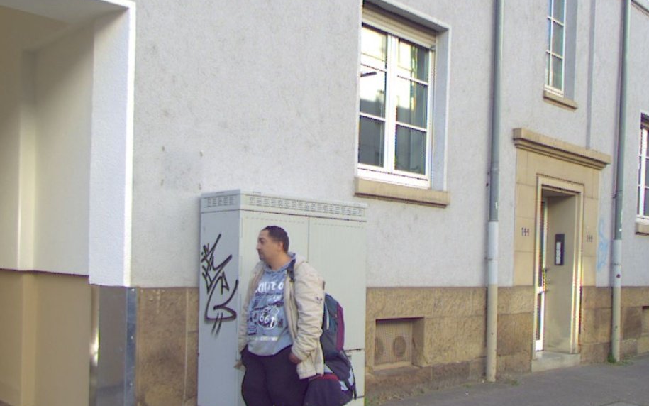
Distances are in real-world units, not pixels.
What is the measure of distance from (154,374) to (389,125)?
3671 millimetres

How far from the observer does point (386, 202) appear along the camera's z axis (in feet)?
23.4

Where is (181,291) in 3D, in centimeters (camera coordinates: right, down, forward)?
(-109, 65, 530)

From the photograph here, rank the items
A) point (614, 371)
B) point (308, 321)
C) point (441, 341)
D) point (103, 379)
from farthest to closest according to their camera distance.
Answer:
point (614, 371)
point (441, 341)
point (103, 379)
point (308, 321)

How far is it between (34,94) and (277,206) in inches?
102

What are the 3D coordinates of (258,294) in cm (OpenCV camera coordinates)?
(-44, 59, 466)

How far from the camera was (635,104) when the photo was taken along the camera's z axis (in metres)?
11.5

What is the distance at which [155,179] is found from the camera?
17.2 ft

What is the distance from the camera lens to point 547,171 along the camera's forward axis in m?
9.47

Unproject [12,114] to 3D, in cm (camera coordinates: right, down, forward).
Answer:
(-279, -76, 629)

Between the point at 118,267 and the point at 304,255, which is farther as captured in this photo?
the point at 118,267

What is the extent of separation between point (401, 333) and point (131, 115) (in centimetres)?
377

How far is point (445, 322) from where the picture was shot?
7.73 metres

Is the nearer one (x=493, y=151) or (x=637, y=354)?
(x=493, y=151)

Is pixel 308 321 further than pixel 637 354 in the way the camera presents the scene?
No

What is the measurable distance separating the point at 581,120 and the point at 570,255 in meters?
1.86

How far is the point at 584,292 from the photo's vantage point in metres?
10.2

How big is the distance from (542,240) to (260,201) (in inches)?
252

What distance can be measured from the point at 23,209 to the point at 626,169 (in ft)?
29.5

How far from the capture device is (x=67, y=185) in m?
5.75

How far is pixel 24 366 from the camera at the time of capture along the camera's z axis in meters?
6.11

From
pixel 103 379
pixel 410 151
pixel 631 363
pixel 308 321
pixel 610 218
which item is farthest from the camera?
pixel 610 218

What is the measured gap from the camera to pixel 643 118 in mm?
11688
